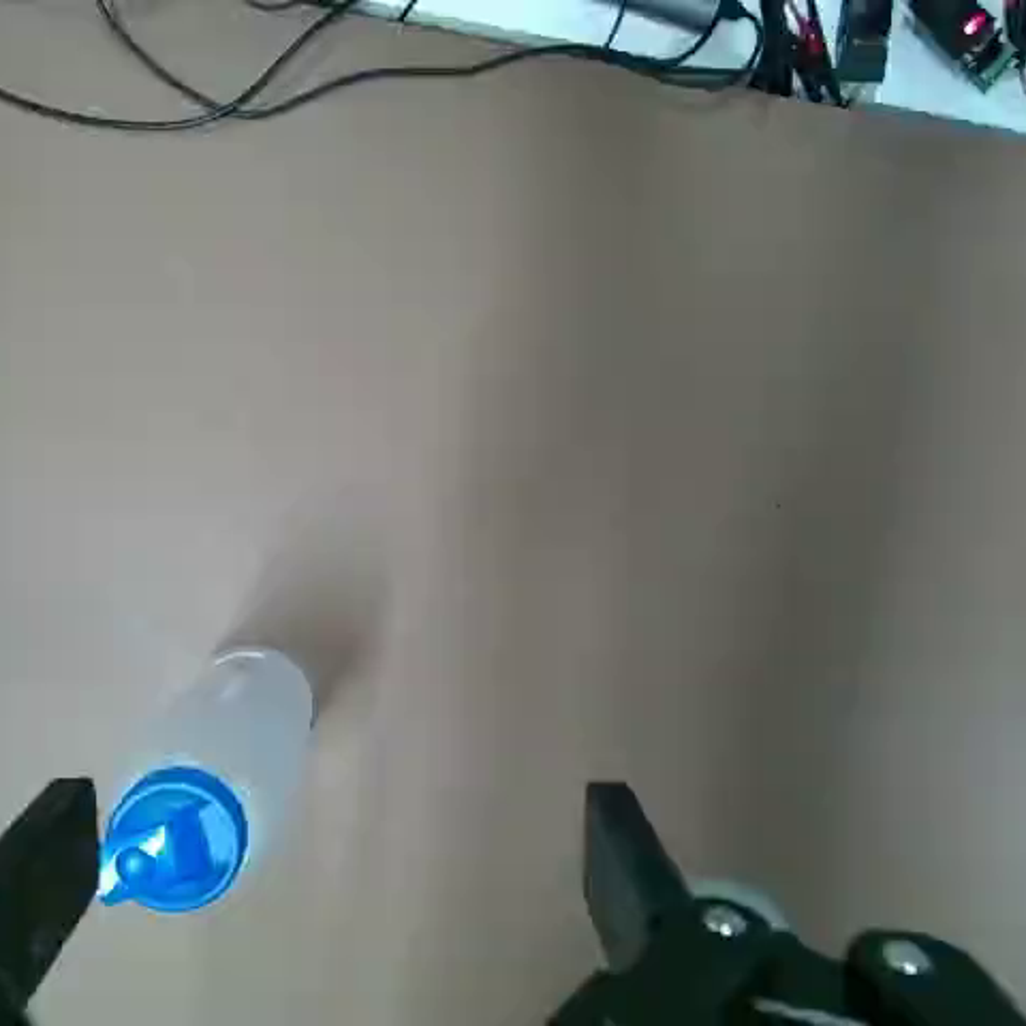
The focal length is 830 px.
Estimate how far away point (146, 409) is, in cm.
60.0
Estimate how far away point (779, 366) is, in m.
0.613
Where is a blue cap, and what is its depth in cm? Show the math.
Pixel: (176, 845)
Opposite edges: (170, 912), (178, 767)
Apparent span = √((178 − 170)² + (912 − 767)²) = 145 px
True span ≈ 6.4 cm
Distance from the camera = focal length × true span / apparent span = 830 × 6.4 / 145 = 36.6 cm
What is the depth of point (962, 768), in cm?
62.8
